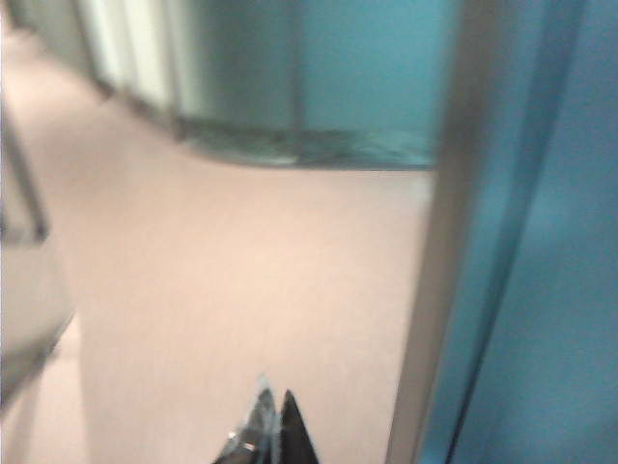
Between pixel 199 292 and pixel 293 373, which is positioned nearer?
pixel 293 373

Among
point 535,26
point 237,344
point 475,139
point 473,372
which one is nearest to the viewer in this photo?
point 535,26

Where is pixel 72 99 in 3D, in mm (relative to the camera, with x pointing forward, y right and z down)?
(3288, -1822, -1000)

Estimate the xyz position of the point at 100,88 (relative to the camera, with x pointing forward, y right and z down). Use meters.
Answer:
(3.212, -1.576, -1.054)

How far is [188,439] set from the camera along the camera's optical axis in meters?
1.068

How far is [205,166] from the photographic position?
238.2 centimetres

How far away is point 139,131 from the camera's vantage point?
278.3 centimetres

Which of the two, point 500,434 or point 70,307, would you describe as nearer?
point 500,434

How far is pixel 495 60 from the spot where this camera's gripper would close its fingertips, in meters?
0.192

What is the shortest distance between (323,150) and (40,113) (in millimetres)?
2036

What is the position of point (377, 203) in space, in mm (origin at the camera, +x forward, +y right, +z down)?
(2104, 288, -143)

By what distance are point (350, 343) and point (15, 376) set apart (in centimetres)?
93.6

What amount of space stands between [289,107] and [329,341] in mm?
1388

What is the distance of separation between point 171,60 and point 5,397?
1.808m

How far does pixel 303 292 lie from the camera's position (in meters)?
1.542

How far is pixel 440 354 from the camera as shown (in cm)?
30.0

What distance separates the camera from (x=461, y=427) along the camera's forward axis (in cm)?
33.2

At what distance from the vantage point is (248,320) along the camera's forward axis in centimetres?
141.5

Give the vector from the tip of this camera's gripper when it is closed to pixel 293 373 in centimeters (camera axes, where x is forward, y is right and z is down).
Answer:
(115.3, -5.9, 36.1)

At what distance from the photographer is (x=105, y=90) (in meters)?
3.168

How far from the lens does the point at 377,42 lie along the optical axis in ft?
7.029

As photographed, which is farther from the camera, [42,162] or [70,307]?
[42,162]

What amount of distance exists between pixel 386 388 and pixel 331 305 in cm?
35.4

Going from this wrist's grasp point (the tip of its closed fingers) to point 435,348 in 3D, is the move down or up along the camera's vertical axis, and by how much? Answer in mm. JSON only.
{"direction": "down", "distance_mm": 44}

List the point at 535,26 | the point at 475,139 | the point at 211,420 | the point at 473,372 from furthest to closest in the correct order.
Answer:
the point at 211,420, the point at 473,372, the point at 475,139, the point at 535,26

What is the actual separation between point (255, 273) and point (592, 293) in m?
1.417

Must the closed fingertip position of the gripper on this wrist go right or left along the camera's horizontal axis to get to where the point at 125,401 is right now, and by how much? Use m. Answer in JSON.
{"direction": "left", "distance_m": 0.490}
